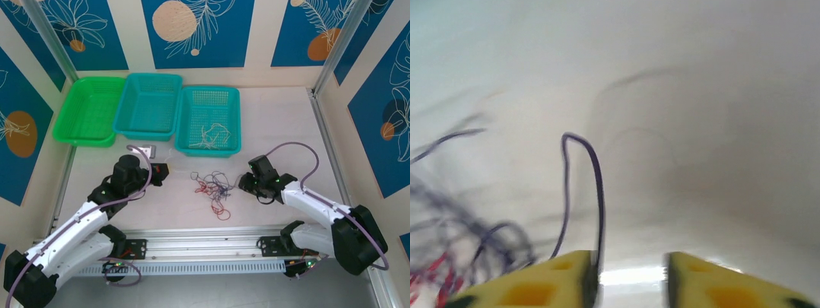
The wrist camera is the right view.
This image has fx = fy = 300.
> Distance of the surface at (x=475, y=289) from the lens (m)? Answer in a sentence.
The camera sees the surface at (x=475, y=289) at a depth of 0.07 metres.
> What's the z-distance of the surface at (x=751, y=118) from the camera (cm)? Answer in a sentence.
The surface at (x=751, y=118) appears at a camera distance of 10 centimetres.
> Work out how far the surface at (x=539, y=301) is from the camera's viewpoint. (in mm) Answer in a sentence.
From the viewpoint of this photo, the surface at (x=539, y=301) is 74 millimetres away.
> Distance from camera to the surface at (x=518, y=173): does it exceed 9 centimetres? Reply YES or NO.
YES.
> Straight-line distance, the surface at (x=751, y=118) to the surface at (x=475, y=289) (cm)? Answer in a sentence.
Measured point to point, the surface at (x=751, y=118) and the surface at (x=475, y=289) are 9 centimetres apart.
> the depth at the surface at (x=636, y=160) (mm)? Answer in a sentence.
The camera is separated from the surface at (x=636, y=160) by 120 millimetres.
